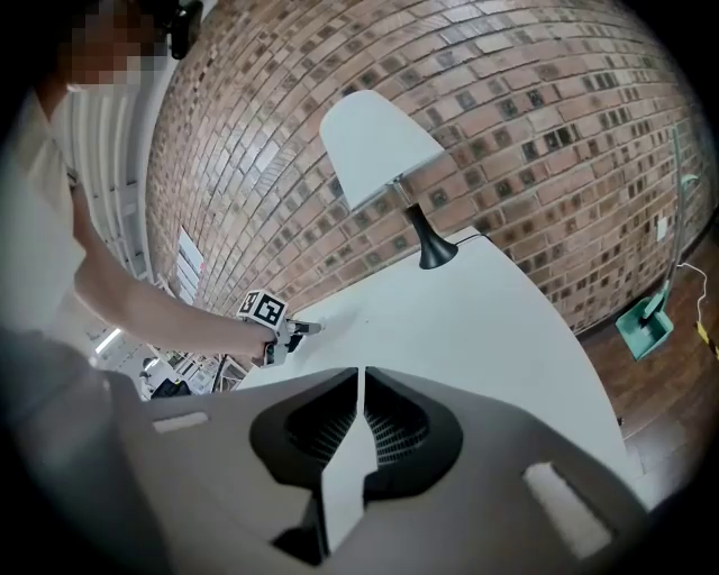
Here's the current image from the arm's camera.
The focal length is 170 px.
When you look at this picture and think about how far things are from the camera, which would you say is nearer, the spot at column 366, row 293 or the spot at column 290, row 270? The spot at column 366, row 293
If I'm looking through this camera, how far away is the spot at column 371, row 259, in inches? 21 in
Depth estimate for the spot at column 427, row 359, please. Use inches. 7 in
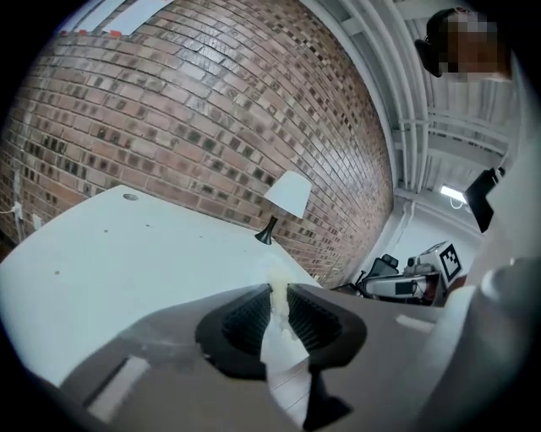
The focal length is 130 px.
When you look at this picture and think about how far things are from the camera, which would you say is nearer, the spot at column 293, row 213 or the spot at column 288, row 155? The spot at column 293, row 213
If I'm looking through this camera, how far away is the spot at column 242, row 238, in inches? 21 in
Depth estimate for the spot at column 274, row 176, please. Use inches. 26 in
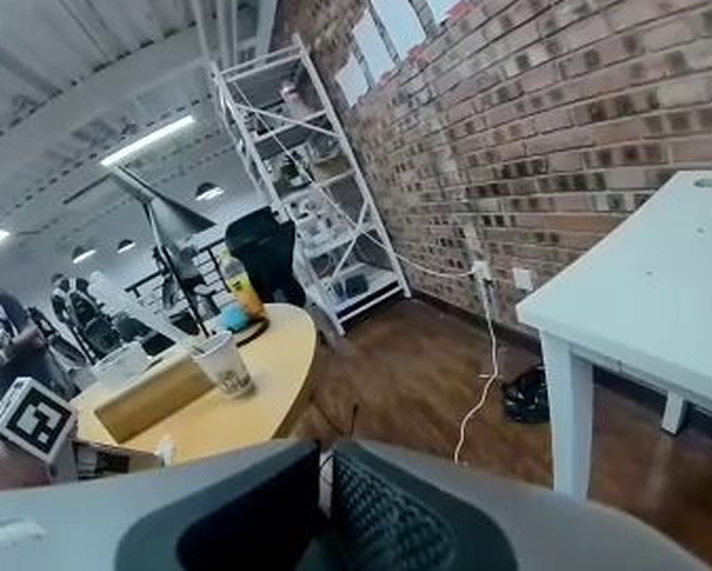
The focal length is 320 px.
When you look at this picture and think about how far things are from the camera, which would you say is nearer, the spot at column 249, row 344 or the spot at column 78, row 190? The spot at column 249, row 344
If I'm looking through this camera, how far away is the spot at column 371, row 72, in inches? 55 in
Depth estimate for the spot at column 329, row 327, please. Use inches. 91 in
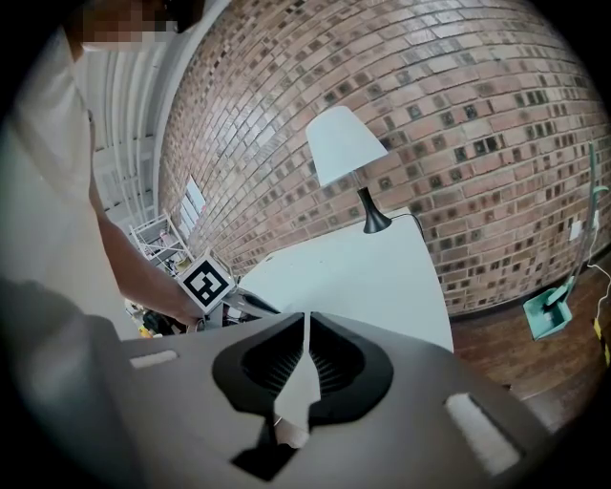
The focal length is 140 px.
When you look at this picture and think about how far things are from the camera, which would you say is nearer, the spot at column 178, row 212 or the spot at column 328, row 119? The spot at column 328, row 119
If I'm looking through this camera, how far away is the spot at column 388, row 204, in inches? 19 in
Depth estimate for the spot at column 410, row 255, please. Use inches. 10 in
